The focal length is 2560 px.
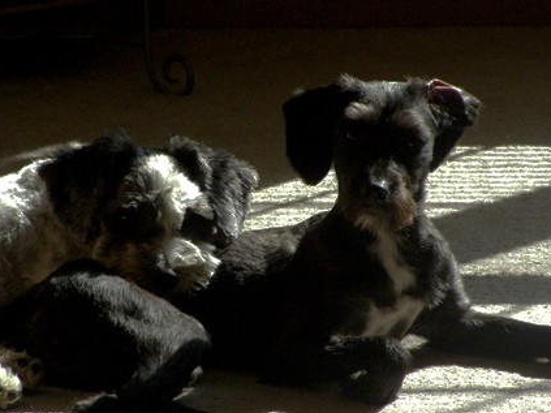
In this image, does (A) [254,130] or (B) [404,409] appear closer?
(B) [404,409]

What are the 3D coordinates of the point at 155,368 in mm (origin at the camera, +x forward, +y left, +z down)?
(5220, 245, 330)

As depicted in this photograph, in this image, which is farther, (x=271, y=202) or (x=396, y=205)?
(x=271, y=202)

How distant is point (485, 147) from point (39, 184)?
9.68 ft

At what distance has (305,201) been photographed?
308 inches

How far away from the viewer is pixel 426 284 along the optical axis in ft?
18.7

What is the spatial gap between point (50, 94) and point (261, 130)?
1.28 metres

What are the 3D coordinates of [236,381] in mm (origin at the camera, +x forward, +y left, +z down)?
(5761, 88, 393)

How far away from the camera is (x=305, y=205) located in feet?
25.5

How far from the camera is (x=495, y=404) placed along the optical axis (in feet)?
17.4

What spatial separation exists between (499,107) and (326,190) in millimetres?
1936

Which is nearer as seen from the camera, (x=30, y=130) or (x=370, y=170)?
(x=370, y=170)

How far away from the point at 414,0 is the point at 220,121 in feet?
9.58

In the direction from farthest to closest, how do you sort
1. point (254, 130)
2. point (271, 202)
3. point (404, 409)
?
point (254, 130)
point (271, 202)
point (404, 409)

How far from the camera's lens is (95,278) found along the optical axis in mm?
5539

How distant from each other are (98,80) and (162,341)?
17.6ft

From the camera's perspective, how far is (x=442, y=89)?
18.8ft

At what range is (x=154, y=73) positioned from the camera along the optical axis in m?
10.2

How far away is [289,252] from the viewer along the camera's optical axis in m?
6.03

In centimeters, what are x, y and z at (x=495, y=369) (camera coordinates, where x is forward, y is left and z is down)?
(573, -49, 36)

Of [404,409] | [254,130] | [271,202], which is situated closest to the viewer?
[404,409]

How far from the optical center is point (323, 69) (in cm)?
1071

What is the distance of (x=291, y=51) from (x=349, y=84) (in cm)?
571
